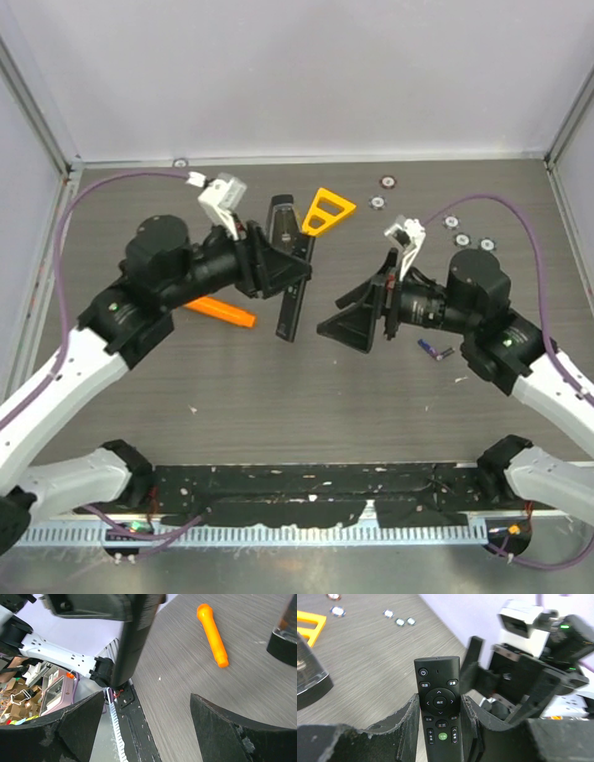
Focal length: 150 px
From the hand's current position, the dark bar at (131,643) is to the left.
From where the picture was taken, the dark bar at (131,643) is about 5.6 inches away.
